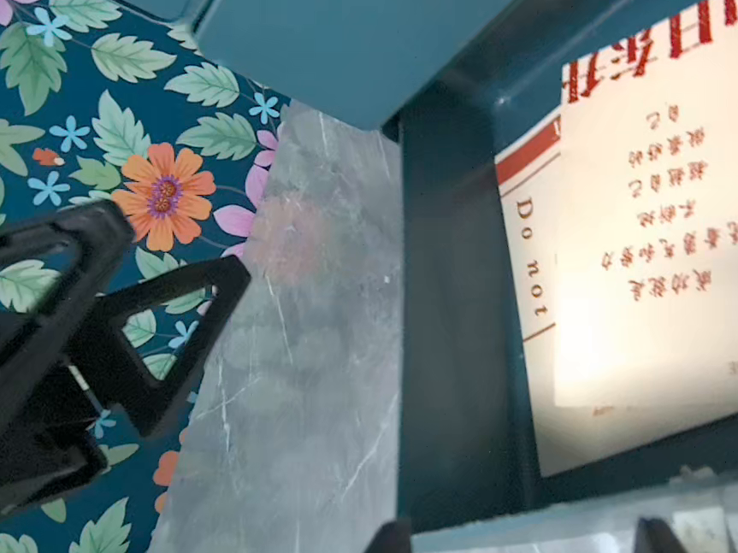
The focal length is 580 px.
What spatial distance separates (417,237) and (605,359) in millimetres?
84

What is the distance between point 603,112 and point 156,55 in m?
0.553

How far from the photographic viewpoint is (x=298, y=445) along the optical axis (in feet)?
1.306

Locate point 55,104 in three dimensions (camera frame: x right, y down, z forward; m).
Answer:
(-0.293, -0.159, 0.622)

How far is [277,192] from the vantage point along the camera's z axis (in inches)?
22.83

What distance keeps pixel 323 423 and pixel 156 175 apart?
39.4 centimetres

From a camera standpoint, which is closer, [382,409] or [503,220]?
[503,220]

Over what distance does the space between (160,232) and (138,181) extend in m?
0.054

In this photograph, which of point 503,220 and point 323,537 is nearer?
point 503,220

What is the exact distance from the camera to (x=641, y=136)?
7.95 inches

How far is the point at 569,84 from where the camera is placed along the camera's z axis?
0.778 ft

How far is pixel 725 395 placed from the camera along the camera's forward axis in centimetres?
15.8

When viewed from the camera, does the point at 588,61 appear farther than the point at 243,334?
No

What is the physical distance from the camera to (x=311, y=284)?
17.58 inches

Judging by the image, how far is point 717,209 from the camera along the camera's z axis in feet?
0.556

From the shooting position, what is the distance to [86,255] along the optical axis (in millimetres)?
188

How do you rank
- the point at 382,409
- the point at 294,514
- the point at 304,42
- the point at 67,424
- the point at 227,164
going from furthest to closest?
1. the point at 227,164
2. the point at 294,514
3. the point at 382,409
4. the point at 67,424
5. the point at 304,42

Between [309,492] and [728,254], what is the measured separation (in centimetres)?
28.1

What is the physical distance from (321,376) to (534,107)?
0.220 m

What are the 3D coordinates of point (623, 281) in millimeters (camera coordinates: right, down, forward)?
(94, 2, 197)

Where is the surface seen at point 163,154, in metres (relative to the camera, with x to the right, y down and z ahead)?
(-0.209, -0.125, 0.664)

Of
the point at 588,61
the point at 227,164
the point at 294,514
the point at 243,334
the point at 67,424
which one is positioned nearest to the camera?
the point at 588,61

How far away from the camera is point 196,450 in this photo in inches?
22.65
